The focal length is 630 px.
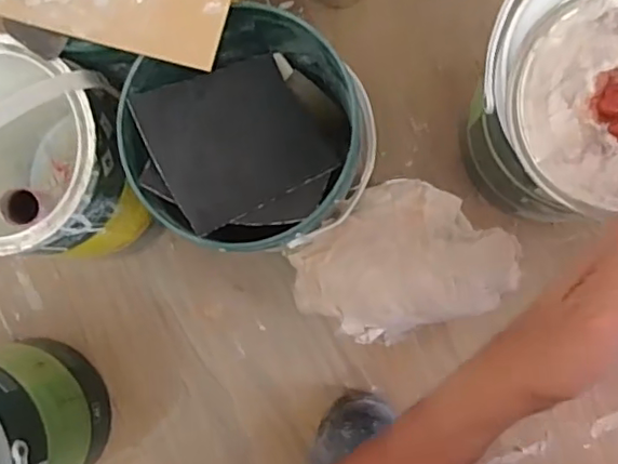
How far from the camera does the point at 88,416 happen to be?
59.4 cm

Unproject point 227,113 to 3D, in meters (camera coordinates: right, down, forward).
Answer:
(-0.063, -0.090, 0.488)

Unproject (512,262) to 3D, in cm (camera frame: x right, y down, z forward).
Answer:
(15.2, 2.4, 47.4)

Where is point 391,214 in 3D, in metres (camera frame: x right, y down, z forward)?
(0.065, -0.013, 0.502)

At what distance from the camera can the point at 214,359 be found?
637 mm

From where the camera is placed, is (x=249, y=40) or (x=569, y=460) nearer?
(x=249, y=40)

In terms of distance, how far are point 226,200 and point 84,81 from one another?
135mm

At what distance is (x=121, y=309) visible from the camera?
0.653 meters

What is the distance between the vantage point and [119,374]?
0.642 m

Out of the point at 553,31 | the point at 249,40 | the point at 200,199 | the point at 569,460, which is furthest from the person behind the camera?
the point at 569,460

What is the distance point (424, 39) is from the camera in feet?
2.080

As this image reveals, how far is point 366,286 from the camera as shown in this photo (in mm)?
497

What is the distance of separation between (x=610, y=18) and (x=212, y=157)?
0.912 feet

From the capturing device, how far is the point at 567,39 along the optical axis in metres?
0.408

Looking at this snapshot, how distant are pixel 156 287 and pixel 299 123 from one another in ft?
0.821

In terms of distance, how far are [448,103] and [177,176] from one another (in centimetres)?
30.0

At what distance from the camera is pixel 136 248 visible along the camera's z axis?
655 millimetres

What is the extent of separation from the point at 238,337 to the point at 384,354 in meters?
0.149

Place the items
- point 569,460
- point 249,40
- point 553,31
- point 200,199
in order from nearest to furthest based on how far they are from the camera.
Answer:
point 553,31
point 200,199
point 249,40
point 569,460

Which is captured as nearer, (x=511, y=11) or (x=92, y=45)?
(x=511, y=11)

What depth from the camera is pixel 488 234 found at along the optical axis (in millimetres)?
474

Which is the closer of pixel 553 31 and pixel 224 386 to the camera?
pixel 553 31

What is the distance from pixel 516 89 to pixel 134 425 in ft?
1.591
